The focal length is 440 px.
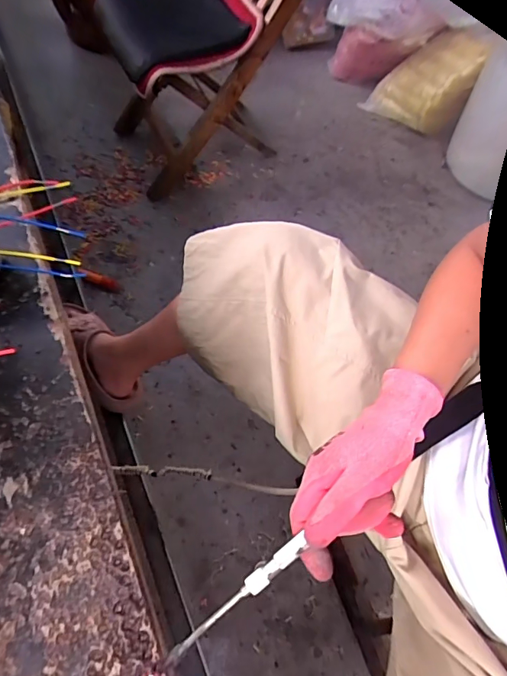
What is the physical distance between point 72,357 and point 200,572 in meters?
0.58

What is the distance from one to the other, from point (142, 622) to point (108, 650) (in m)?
0.03

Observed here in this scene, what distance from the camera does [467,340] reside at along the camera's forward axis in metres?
0.38

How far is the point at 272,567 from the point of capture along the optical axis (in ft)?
1.05

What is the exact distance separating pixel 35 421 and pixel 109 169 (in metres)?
1.05

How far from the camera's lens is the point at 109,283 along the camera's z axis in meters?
1.10

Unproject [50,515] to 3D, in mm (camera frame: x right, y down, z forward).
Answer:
(-169, 147, 368)

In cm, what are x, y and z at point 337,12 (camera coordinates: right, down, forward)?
(24.9, -96.9, 132.1)

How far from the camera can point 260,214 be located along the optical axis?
124.1 centimetres

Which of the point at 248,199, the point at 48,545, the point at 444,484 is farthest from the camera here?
the point at 248,199

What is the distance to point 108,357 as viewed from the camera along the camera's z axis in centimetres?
77.7

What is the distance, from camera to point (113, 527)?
1.196 ft

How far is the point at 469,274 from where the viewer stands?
1.349 ft

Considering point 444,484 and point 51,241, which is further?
point 51,241

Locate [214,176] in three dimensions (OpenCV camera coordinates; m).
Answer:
(-0.113, -0.464, 1.278)

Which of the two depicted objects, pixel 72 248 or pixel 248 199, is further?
pixel 248 199

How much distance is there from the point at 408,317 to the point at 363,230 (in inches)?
30.85

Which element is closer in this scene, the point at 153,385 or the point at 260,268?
the point at 260,268

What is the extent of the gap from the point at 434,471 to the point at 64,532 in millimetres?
340

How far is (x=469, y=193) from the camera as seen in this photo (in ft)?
4.33

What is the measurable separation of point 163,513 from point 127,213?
2.575 ft

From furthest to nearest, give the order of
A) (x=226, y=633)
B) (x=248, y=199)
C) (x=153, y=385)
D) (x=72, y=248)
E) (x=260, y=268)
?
(x=248, y=199) > (x=72, y=248) > (x=153, y=385) > (x=226, y=633) > (x=260, y=268)

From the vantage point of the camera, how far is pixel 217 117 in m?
1.10
